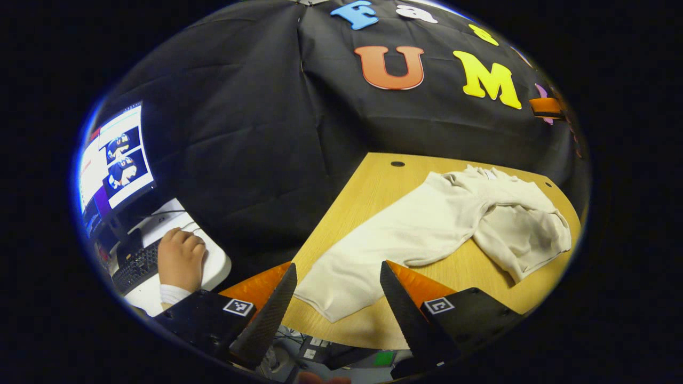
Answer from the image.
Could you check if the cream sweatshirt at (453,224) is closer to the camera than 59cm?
yes
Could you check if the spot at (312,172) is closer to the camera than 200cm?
yes
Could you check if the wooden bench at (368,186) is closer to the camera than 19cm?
no
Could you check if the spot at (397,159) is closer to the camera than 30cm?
no
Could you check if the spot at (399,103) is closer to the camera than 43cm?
no
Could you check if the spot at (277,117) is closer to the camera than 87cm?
yes
